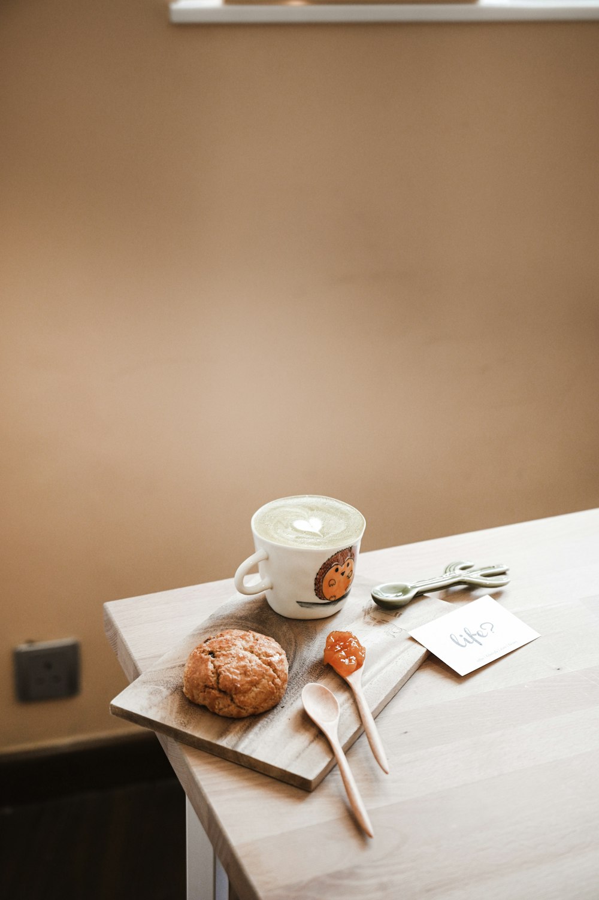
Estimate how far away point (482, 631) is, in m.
0.78
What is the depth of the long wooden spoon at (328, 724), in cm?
63.0
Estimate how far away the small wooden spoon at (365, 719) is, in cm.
63.6
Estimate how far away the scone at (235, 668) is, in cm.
64.8
